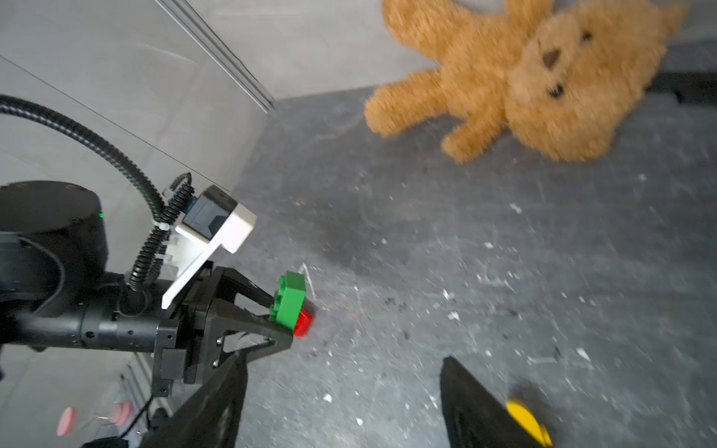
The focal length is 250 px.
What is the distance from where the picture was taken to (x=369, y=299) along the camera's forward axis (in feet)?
1.19

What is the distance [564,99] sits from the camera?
251 mm

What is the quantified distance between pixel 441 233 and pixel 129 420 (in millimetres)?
743

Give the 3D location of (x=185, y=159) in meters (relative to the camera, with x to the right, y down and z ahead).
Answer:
(-0.417, -0.159, 0.654)

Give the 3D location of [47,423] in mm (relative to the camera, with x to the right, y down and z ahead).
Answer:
(-647, 405, 544)

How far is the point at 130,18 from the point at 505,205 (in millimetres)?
783

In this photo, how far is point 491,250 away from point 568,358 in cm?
11.6

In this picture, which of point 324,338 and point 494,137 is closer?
point 494,137

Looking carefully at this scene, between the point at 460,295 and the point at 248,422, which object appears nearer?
the point at 460,295

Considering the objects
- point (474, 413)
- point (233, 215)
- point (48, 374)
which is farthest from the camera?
point (48, 374)

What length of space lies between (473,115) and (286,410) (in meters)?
0.47

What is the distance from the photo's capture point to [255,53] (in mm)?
615

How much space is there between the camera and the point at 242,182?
0.67 m

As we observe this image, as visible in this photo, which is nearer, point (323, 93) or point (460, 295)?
point (460, 295)

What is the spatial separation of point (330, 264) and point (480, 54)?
341mm

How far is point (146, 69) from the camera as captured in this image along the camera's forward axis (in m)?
0.56

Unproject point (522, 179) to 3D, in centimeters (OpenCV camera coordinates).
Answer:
(22.1, -5.2, 31.3)

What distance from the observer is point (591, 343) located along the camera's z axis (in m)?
0.23

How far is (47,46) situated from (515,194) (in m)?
0.81

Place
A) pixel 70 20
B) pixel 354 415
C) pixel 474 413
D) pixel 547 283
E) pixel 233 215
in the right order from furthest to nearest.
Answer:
pixel 70 20 > pixel 354 415 > pixel 547 283 > pixel 233 215 > pixel 474 413

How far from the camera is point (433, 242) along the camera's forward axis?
34.3 centimetres

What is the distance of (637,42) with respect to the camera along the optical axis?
0.728ft

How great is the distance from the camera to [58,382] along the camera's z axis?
54.7 cm
